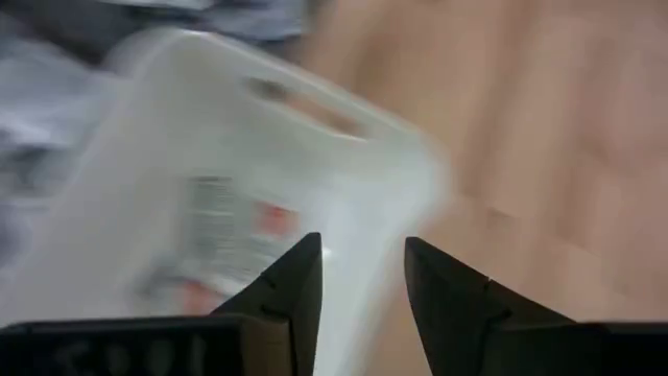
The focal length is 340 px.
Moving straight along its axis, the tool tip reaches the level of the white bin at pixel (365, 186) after 10.2cm.
